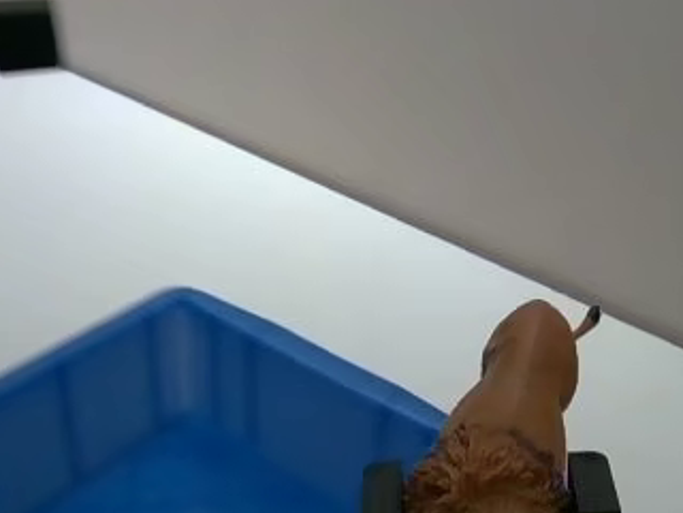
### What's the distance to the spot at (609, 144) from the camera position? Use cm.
It's 51.5 cm away.

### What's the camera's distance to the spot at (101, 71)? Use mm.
Estimated at 819 mm.

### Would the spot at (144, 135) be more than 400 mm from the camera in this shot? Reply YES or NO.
YES

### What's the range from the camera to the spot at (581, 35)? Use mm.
Around 502 mm.

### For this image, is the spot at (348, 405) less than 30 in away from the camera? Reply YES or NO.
YES

